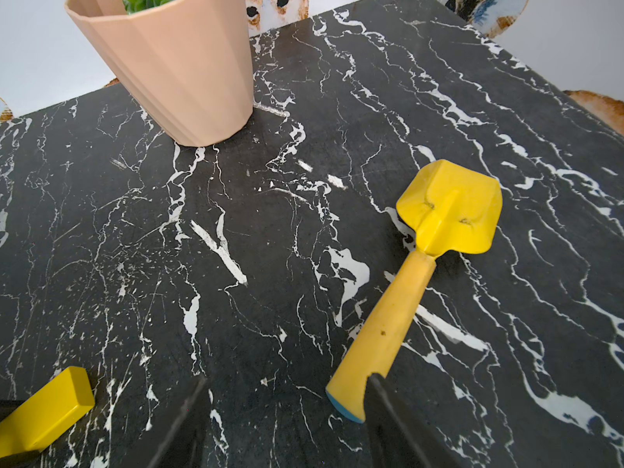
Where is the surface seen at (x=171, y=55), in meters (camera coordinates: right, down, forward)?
(-0.104, -0.122, 0.184)

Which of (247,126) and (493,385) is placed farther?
(247,126)

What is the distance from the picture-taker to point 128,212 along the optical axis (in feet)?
0.788

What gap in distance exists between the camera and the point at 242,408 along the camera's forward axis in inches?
6.48

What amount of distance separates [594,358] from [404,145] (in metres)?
0.189

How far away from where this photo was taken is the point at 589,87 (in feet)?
1.003

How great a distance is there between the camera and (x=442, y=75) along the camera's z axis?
30.2 centimetres

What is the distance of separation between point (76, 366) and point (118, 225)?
4.53 inches

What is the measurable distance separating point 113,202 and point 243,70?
0.177 m

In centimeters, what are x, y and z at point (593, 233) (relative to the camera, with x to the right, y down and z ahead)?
(20.1, -0.1, 21.0)

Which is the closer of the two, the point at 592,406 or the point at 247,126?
the point at 592,406

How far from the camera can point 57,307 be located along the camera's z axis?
20.0cm

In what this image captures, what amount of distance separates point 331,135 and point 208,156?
0.129 m

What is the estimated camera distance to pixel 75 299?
20.2cm

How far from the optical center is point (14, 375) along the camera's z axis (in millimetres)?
176

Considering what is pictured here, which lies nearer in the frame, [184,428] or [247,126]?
[184,428]

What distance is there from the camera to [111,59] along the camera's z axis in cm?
18.7

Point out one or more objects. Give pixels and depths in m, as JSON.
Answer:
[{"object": "yellow toy shovel", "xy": [401, 308], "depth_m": 0.162}]
